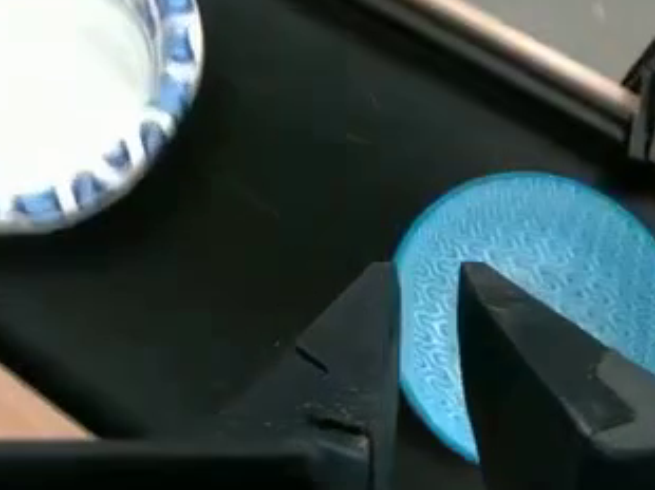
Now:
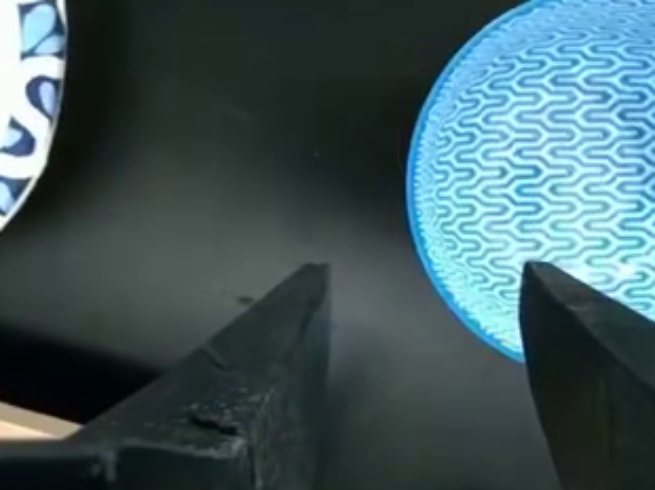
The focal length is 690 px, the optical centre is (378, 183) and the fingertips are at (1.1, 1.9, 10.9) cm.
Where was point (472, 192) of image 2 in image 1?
[432, 324]
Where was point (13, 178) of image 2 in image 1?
[101, 181]
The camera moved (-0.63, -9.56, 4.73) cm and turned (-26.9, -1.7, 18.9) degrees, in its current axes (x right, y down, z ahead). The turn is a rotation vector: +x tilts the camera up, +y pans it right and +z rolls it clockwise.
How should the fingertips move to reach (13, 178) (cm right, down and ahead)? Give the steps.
In image 1: (101, 181)
Lens distortion: small
Without the rotation = (101, 181) rotated by (26.9, 1.7, -18.9) degrees = (61, -60)
Shift in y = -60 - 178 = -238 px
Pixels from centre = -60 - 183 = -243 px
Depth = (focal length * move down - pixels from centre * move ahead) / shift = (690 * (-9.56) - (-243) * 4.73) / (-238) = (-6596.4 - (-1149.39)) / (-238) = -5447.01 / (-238) = 22.9 cm
Right of the camera = (x - centre x) * depth / focal length = (13 - 378) * 22.9 / 690 = -12.1 cm
Down from the camera = (y - centre y) * depth / focal length = (178 - 183) * 22.9 / 690 = -0.2 cm
Offset = (right, down, depth) - fingertips = (-12.1, -0.2, 22.9) - (1.1, 1.9, 10.9) = (-13.2, -2.1, 12.0) cm
If I closed now, would that point be between the fingertips? no
